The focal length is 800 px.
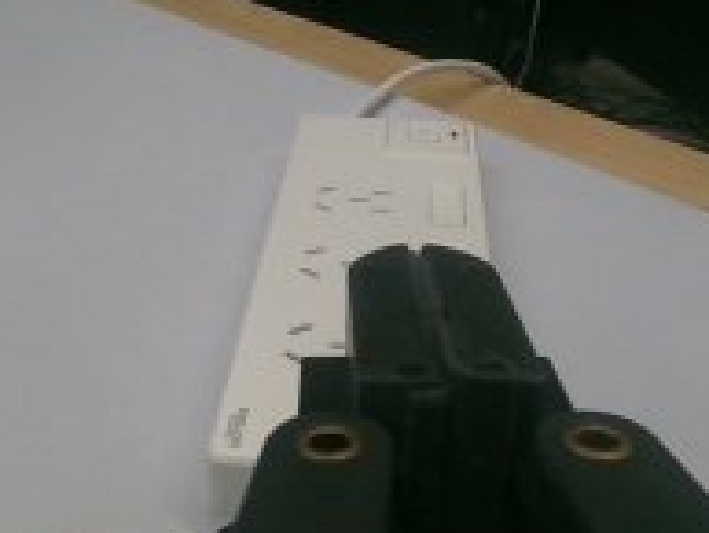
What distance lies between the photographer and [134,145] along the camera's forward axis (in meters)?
0.410

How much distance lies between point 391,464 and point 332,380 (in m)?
0.021

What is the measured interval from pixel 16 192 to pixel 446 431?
338mm

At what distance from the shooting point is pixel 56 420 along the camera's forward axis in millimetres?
254

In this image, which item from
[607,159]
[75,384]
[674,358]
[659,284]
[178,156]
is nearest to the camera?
[75,384]

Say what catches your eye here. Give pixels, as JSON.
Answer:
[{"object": "white cable", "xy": [383, 97]}, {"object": "white power strip", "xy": [332, 277]}]

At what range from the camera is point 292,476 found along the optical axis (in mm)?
67

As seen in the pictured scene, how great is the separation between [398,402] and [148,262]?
26.7 cm

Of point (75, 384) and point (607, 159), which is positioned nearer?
point (75, 384)

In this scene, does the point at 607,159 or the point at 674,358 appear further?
the point at 607,159

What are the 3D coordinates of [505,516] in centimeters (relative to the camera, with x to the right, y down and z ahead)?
(1.5, 2.4, 7.8)

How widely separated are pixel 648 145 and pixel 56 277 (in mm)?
338

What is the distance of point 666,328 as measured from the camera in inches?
12.02

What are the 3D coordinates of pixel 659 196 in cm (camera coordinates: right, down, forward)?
(14.5, -3.3, 38.5)

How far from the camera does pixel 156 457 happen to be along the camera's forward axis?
245 mm

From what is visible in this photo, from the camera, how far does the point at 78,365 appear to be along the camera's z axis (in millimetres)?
276

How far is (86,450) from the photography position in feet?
0.806

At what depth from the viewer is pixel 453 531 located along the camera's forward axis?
7.8cm
